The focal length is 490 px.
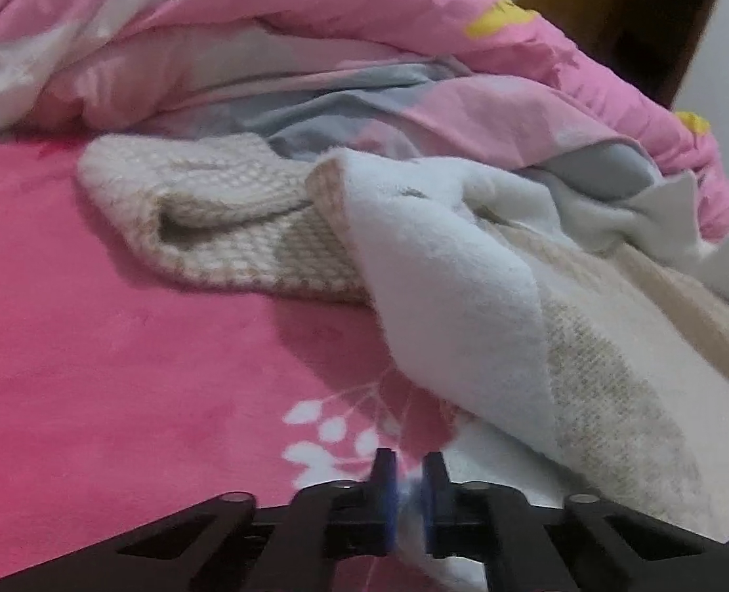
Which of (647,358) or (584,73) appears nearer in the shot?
(647,358)

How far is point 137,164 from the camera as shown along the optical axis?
0.285 meters

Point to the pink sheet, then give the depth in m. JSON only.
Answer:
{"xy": [48, 343], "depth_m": 0.163}

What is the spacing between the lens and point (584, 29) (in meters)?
2.206

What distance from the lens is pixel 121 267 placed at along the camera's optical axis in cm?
22.6

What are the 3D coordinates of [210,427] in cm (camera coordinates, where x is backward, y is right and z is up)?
(-15.8, -5.3, -4.4)

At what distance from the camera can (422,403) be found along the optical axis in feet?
0.676

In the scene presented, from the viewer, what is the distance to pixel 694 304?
1.355 feet

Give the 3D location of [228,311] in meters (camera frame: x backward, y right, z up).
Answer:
(-0.224, -0.063, -0.006)

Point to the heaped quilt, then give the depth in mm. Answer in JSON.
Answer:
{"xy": [277, 35], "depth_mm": 393}

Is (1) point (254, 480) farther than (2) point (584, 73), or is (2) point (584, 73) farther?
(2) point (584, 73)

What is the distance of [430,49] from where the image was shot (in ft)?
1.550

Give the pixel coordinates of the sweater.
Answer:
(605, 376)

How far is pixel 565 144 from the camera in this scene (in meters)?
0.483

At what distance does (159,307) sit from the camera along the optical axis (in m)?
0.209

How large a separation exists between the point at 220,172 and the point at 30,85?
0.614 feet

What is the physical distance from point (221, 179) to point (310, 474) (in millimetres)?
233

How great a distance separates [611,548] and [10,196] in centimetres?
34.8

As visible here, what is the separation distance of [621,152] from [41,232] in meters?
0.543

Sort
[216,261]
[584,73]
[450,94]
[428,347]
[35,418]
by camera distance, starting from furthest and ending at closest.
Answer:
[584,73] → [450,94] → [216,261] → [428,347] → [35,418]
